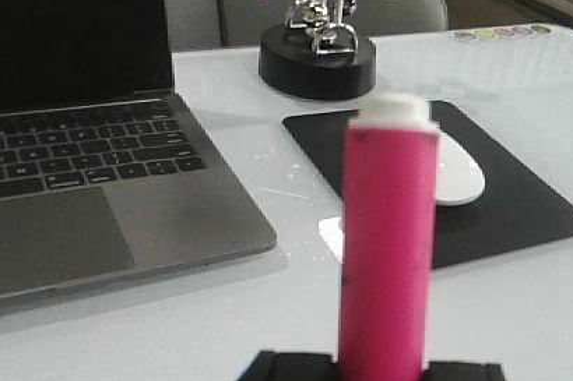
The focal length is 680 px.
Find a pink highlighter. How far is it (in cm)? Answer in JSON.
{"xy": [394, 136], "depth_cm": 9.5}
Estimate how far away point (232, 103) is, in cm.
56.9
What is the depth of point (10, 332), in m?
0.34
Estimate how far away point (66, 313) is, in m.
0.36
